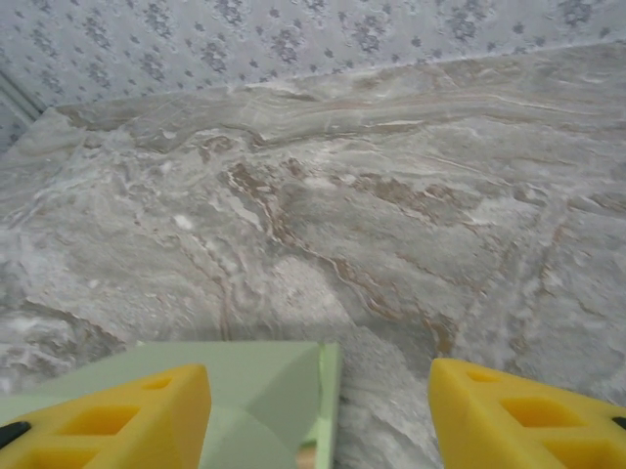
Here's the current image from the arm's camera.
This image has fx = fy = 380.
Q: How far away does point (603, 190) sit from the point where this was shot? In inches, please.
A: About 12.2 inches.
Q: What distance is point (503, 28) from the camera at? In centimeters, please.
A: About 44.4 centimeters.
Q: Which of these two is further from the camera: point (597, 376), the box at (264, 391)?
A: Point (597, 376).
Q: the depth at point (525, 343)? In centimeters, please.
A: About 26.1 centimeters.
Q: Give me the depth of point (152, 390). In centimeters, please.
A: About 7.7 centimeters.
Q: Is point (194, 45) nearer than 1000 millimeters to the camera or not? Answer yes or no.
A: Yes.
